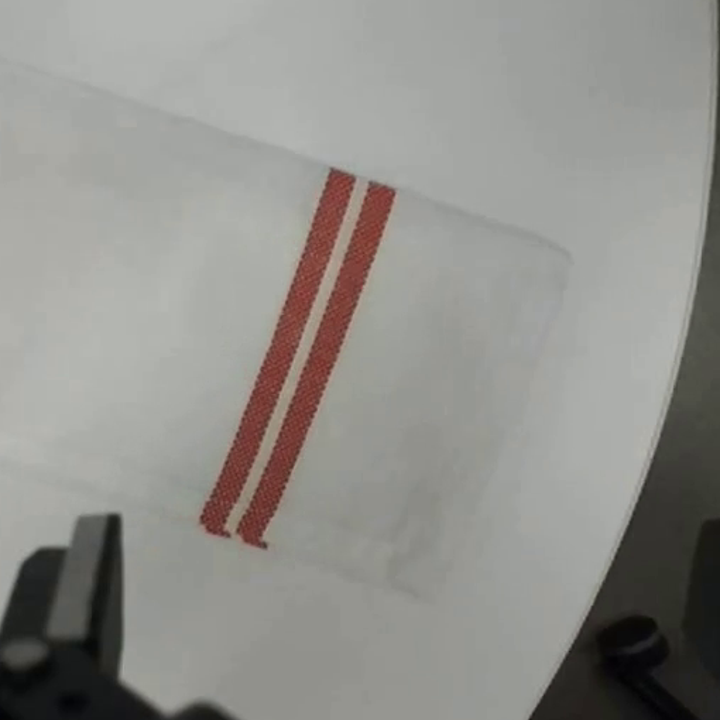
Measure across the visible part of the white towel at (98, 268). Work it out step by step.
Real size ≈ 13.8 cm
Endpoints: (33, 467), (150, 110)
Size in the image = √((150 − 33)² + (467 − 110)²) = 376 px
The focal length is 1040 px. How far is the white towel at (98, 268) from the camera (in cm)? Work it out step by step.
Depth = focal length × real size / size in the image = 1040 × 13.8 / 376 = 38.2 cm
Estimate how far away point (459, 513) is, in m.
0.383
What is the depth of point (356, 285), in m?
0.371
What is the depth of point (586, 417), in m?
0.372
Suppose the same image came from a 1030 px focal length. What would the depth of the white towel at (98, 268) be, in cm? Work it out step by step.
Depth = focal length × real size / size in the image = 1030 × 13.8 / 376 = 37.8 cm
